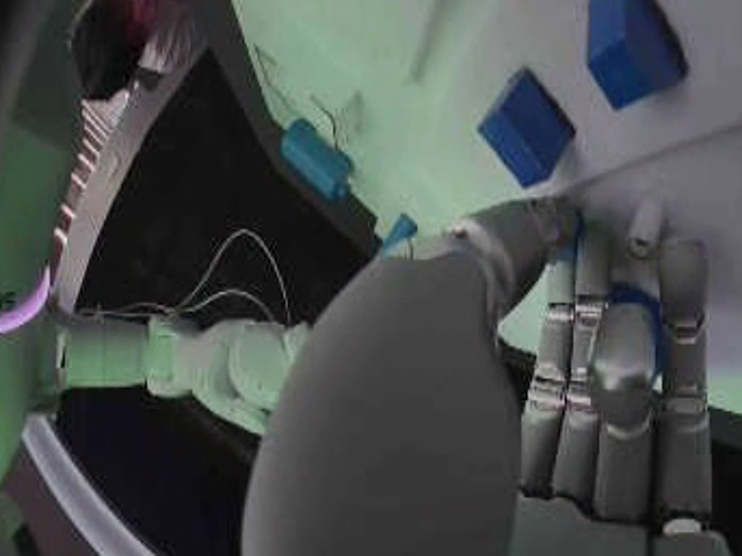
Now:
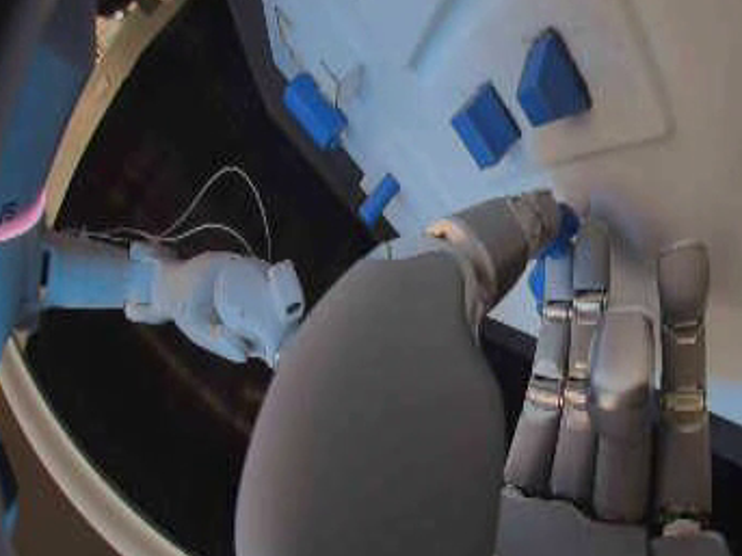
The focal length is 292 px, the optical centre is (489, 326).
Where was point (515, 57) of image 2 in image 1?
[567, 20]
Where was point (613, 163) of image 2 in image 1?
[705, 154]
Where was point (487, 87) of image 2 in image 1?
[524, 74]
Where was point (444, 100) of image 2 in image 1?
[465, 108]
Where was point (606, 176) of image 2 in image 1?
[695, 173]
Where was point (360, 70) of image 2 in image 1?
[356, 98]
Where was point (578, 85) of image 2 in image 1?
[668, 42]
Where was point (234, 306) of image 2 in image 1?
[251, 377]
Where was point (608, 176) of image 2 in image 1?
[698, 172]
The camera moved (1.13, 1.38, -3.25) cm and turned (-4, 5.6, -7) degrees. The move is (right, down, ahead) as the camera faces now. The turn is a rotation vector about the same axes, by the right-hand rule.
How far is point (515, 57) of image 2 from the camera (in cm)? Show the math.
In image 1: (567, 20)
Lens distortion: too large to triangulate
Depth ≈ 8.6 cm
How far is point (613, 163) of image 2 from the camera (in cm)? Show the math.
In image 1: (705, 154)
Lens distortion: too large to triangulate
Depth ≈ 9.8 cm
